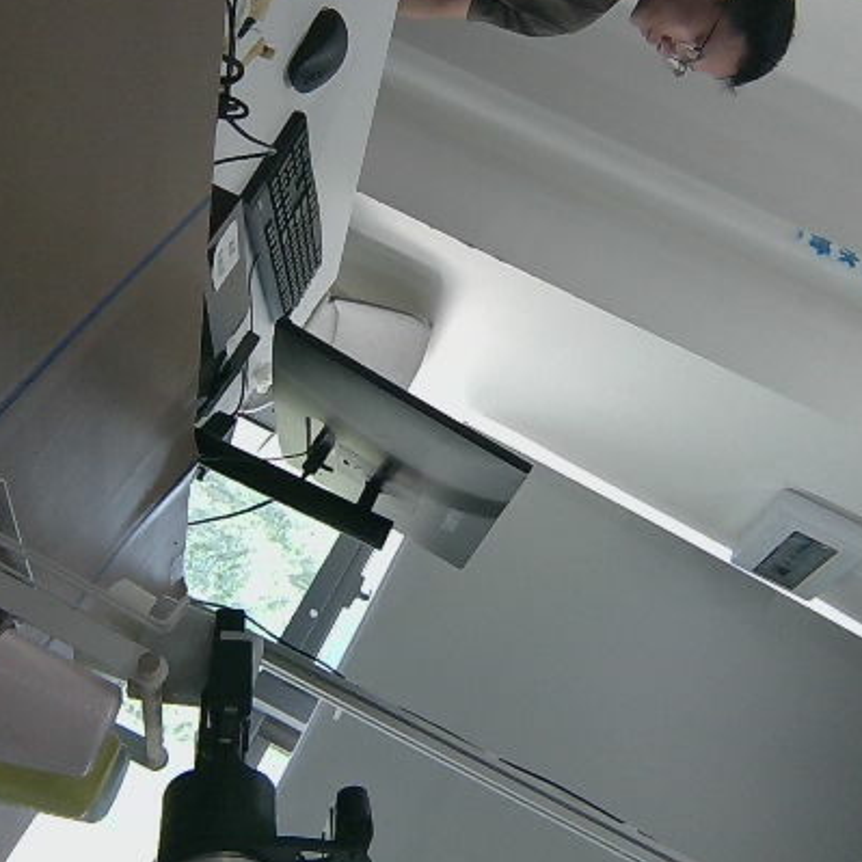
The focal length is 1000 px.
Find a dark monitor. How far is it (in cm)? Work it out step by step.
Location: (398, 456)
Opposite edges: (272, 384), (496, 516)
Apparent size = √((496 - 272)² + (516 - 384)²) = 260 px
Physical size ≈ 31.1 cm
Distance from the camera = focal length · physical size / apparent size = 1000 · 31.1 / 260 = 119.6 cm
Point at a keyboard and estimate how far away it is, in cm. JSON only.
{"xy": [279, 197], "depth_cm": 128.3}
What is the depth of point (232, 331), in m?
1.192
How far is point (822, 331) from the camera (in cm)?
247.0
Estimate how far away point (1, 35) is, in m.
0.483
